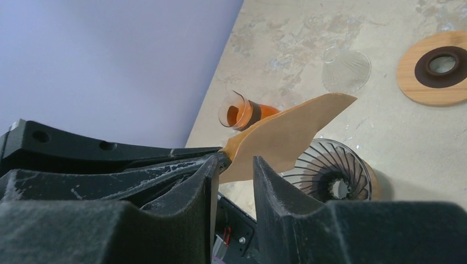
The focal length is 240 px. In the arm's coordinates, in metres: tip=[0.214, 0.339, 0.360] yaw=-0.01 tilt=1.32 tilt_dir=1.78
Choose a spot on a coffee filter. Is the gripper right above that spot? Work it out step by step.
Coffee filter: at (291, 132)
Spot straight below the gripper: (348, 190)
Gap right in the picture ≈ 0.017 m, ignoring height (the point only appears left of the landing spot because of the viewpoint)
Gap up in the picture ≈ 0.027 m
Picture right, in the arm's axes = (cos(yaw), sin(yaw)) = (cos(-0.01), sin(-0.01)) = (1.000, -0.010)
Picture up, in the arm's axes = (-sin(yaw), cos(yaw)) = (0.010, 1.000)
Move = gap right × picture right + gap up × picture up = 0.017 × (1.000, -0.010) + 0.027 × (0.010, 1.000) = (0.017, 0.027) m
New position = tip + move = (0.214, 0.339) + (0.017, 0.027) = (0.231, 0.366) m
Distance to move = √(0.017² + 0.027²) = 0.032 m
Lined up (within 0.02 m)? 0.032 ≥ 0.02, so no
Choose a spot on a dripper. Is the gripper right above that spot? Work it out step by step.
Dripper: at (330, 177)
Spot straight below the gripper: (348, 190)
Gap right in the picture ≈ -0.020 m
Gap up in the picture ≈ 0.019 m
Picture right, in the arm's axes = (cos(yaw), sin(yaw)) = (cos(-0.01), sin(-0.01)) = (1.000, -0.010)
Picture up, in the arm's axes = (-sin(yaw), cos(yaw)) = (0.010, 1.000)
Move = gap right × picture right + gap up × picture up = -0.020 × (1.000, -0.010) + 0.019 × (0.010, 1.000) = (-0.020, 0.019) m
New position = tip + move = (0.214, 0.339) + (-0.020, 0.019) = (0.194, 0.358) m
Distance to move = √((-0.020)² + 0.019²) = 0.028 m
Lined up (within 0.02 m)? 0.028 ≥ 0.02, so no
